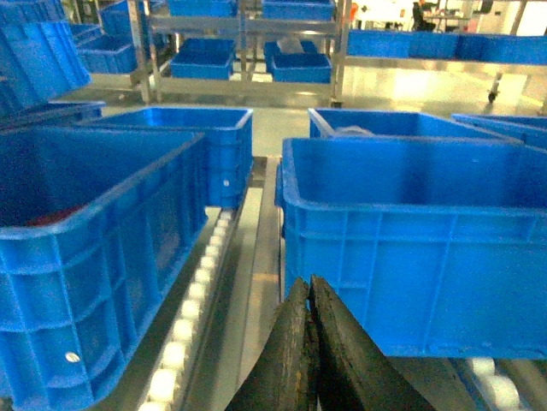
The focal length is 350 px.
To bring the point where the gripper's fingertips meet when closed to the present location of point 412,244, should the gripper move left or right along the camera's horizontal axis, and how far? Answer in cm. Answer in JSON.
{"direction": "right", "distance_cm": 10.2}

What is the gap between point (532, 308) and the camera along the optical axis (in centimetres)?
32.4

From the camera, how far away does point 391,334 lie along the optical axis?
0.332 metres

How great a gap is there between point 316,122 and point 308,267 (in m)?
0.547

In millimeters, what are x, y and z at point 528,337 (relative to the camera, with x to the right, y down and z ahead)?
(243, 123, 338)

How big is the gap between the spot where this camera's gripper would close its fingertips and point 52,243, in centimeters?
19.8

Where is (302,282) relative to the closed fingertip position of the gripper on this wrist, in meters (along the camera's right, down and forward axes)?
(-0.003, -0.003, 0.000)

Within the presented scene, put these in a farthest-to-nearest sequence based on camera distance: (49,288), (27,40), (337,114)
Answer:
1. (337,114)
2. (27,40)
3. (49,288)

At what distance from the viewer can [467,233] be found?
28.7cm

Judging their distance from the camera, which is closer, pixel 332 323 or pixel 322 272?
pixel 332 323

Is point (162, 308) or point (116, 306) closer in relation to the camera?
point (116, 306)

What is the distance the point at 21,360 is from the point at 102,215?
119 mm

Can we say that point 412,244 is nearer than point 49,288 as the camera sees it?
No

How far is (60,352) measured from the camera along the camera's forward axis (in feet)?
0.840

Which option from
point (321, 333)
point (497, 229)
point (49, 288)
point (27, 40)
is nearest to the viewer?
point (321, 333)

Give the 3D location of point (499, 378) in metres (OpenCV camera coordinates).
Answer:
(0.209, 0.158, 0.329)

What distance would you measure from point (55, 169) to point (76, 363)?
0.496 metres

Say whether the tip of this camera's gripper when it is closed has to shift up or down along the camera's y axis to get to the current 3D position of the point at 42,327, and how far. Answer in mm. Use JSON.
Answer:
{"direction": "down", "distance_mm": 57}

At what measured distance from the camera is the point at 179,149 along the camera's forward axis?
1.504 feet

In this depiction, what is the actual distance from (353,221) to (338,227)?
0.013 meters

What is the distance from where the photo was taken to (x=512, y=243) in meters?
0.292

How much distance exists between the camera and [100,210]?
25.6 cm

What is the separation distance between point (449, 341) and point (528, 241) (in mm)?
121

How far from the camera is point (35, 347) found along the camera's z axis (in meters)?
0.245

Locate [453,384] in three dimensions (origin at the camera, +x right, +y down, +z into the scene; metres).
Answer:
(0.182, 0.182, 0.365)

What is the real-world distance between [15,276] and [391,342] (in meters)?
0.315

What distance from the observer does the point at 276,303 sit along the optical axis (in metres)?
0.407
